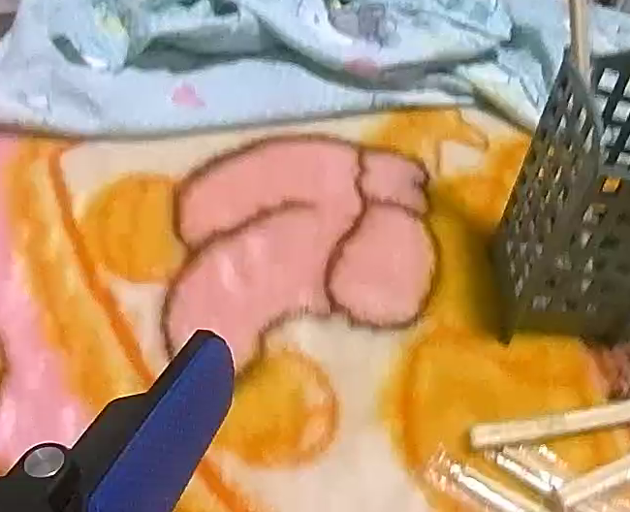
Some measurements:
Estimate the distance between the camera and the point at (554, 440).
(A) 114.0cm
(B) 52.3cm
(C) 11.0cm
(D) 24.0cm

D

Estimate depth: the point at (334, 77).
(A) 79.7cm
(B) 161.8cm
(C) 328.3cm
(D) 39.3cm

D

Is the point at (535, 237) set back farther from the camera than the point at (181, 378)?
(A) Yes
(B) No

A

